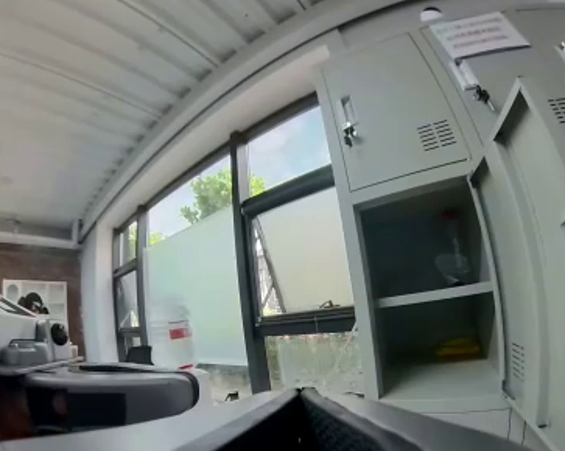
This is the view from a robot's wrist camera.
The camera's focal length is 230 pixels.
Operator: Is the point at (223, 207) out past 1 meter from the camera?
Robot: Yes.
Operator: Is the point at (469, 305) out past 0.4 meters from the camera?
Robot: Yes.
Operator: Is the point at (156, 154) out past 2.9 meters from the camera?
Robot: No.
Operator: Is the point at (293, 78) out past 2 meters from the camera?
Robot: No.
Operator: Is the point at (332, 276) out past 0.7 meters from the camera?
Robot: Yes.
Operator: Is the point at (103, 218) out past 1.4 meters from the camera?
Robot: Yes.
